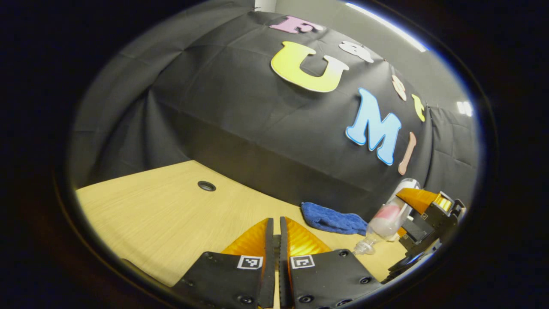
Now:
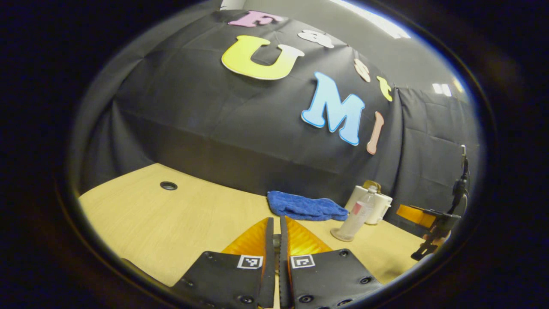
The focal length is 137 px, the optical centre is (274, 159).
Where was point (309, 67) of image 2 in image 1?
[353, 82]
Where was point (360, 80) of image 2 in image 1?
[398, 98]
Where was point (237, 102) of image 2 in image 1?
[286, 111]
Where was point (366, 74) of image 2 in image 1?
[403, 91]
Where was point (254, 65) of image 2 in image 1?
[304, 74]
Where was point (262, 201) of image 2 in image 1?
[296, 211]
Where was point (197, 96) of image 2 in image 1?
[244, 99]
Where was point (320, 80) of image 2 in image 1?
[364, 96]
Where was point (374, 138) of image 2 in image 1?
[406, 159]
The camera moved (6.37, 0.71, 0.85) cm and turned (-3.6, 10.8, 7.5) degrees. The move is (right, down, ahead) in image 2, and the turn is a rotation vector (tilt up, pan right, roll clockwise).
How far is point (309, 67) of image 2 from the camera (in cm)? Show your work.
Match in image 1: (353, 82)
Lens distortion: too large to triangulate
Estimated depth ~ 51.7 cm
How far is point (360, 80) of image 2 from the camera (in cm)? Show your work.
Match in image 1: (398, 98)
Lens distortion: too large to triangulate
Estimated depth ~ 61.9 cm
